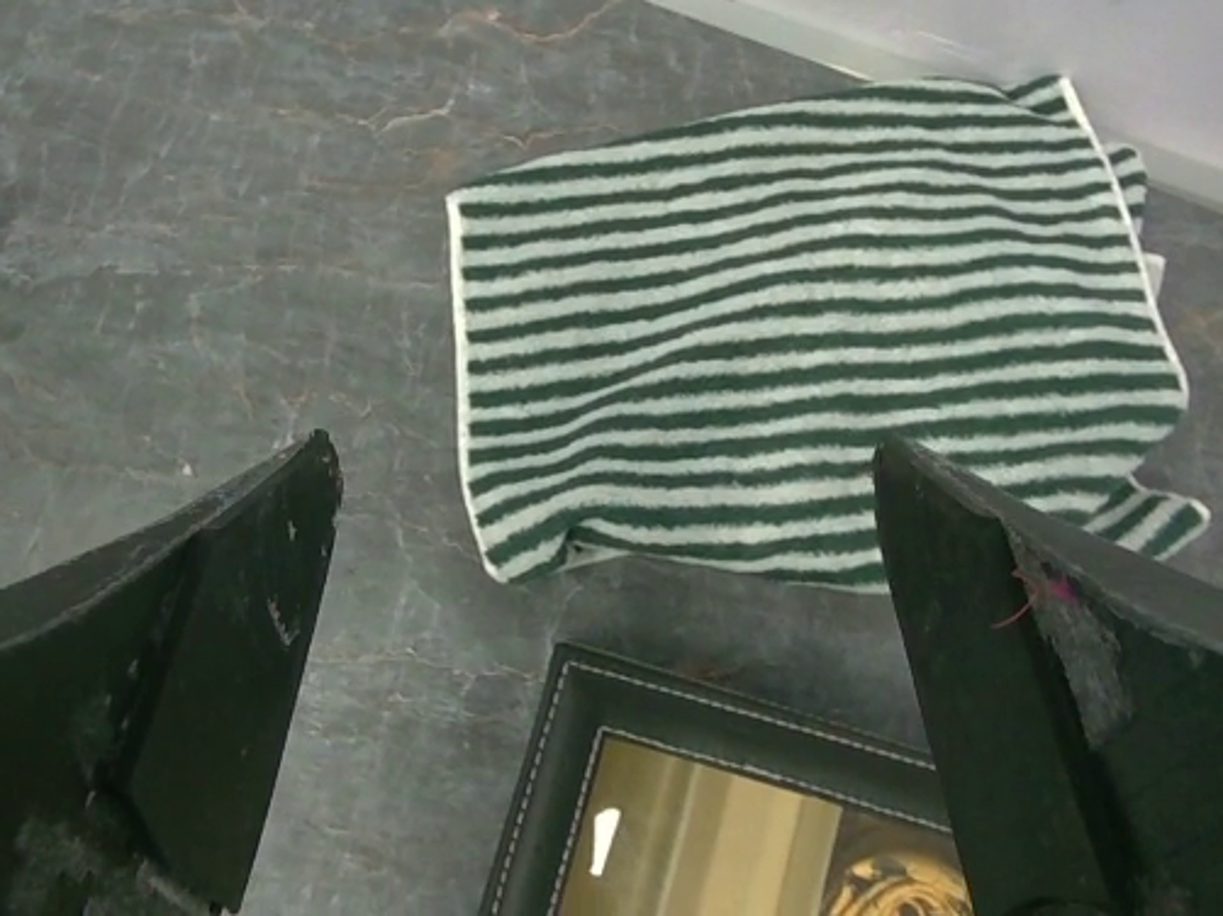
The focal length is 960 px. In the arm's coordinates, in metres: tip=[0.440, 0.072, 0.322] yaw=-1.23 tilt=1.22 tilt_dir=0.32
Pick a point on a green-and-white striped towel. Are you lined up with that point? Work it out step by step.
Green-and-white striped towel: pixel (705, 308)
Where the gripper would land if lowered vertically: (567, 612)
Gap right in the image ≈ 0.064 m
Gap up in the image ≈ 0.140 m
Image right, in the arm's axes = (cos(yaw), sin(yaw)) = (cos(-1.23), sin(-1.23)) = (0.334, -0.942)
Image up, in the arm's axes = (-sin(yaw), cos(yaw)) = (0.942, 0.334)
Move = gap right * image right + gap up * image up = 0.064 * (0.334, -0.942) + 0.140 * (0.942, 0.334) = (0.153, -0.014) m
Target = tip + move = (0.440, 0.072) + (0.153, -0.014) = (0.593, 0.058) m
Length of the move = sqrt(0.153^2 + (-0.014)^2) = 0.154 m
Lined up (within 0.02 m)? 0.154 >= 0.02, so no
